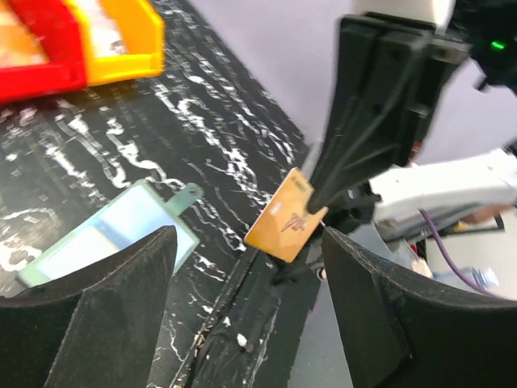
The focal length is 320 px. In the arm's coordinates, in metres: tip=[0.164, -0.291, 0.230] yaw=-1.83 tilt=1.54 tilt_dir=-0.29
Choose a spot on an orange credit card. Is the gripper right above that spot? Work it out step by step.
Orange credit card: pixel (284, 225)
Where the gripper would land: (90, 328)
Error right in the picture ≈ 0.054 m
Error up in the picture ≈ 0.039 m
Picture right, in the arm's axes = (cos(yaw), sin(yaw)) = (cos(-1.83), sin(-1.83)) = (-0.256, -0.967)
Picture up, in the arm's axes = (-sin(yaw), cos(yaw)) = (0.967, -0.256)
Move = error right * picture right + error up * picture up = 0.054 * (-0.256, -0.967) + 0.039 * (0.967, -0.256) = (0.024, -0.062) m
Target = tip + move = (0.164, -0.291) + (0.024, -0.062) = (0.188, -0.353) m
Distance to move = sqrt(0.024^2 + (-0.062)^2) = 0.066 m
Lined up (within 0.02 m)? 0.066 >= 0.02, so no
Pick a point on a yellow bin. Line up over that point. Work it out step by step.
Yellow bin: pixel (140, 26)
Where the gripper would land: (90, 328)
Error right in the picture ≈ -0.069 m (measured parallel to the ground, though from here the point appears right of the landing spot)
Error up in the picture ≈ 0.357 m
Picture right, in the arm's axes = (cos(yaw), sin(yaw)) = (cos(-1.83), sin(-1.83)) = (-0.256, -0.967)
Picture up, in the arm's axes = (-sin(yaw), cos(yaw)) = (0.967, -0.256)
Move = error right * picture right + error up * picture up = -0.069 * (-0.256, -0.967) + 0.357 * (0.967, -0.256) = (0.363, -0.025) m
Target = tip + move = (0.164, -0.291) + (0.363, -0.025) = (0.527, -0.316) m
Distance to move = sqrt(0.363^2 + (-0.025)^2) = 0.364 m
Already lined up (within 0.02 m)? 0.364 >= 0.02, so no
